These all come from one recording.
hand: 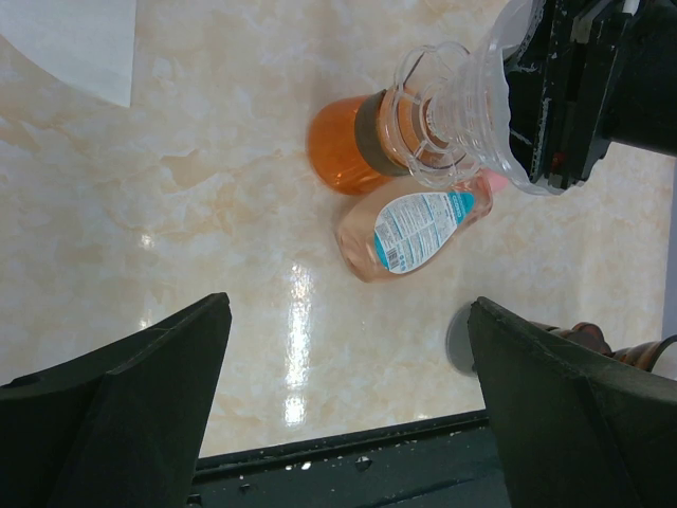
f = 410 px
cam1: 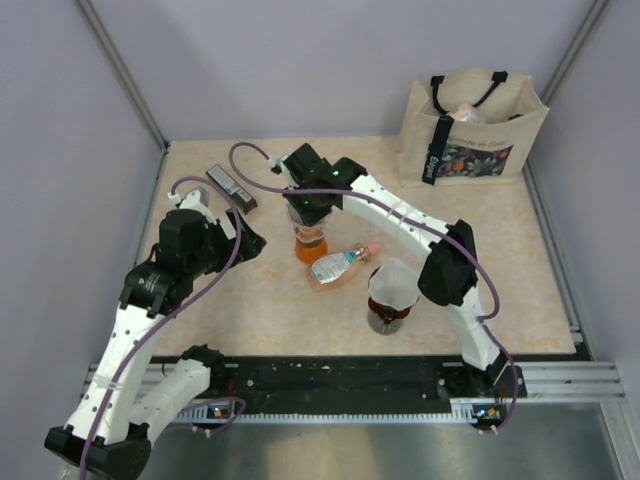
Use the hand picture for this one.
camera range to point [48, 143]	290 mm.
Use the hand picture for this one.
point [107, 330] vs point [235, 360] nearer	Point [107, 330].
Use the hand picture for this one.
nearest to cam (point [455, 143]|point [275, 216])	Point [455, 143].
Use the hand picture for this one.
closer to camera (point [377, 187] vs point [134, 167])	Point [134, 167].
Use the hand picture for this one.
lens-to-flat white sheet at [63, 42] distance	290 mm.
